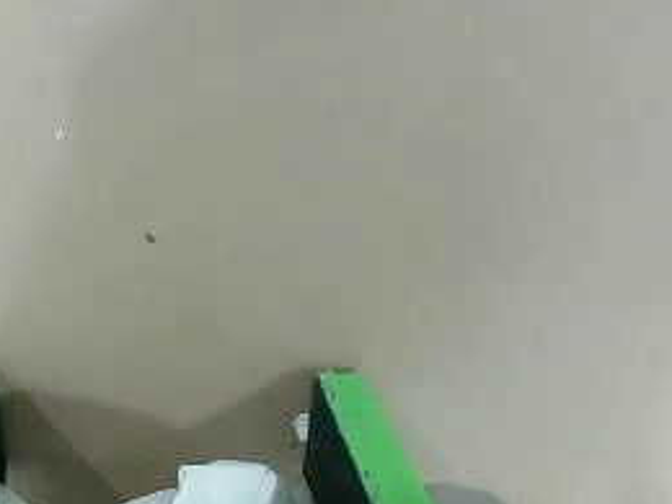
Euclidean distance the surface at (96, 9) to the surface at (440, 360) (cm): 7.3
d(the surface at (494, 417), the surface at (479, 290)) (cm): 2.4
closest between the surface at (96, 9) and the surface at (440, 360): surface at (96, 9)
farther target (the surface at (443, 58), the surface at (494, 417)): surface at (494, 417)
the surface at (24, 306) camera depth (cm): 13.5
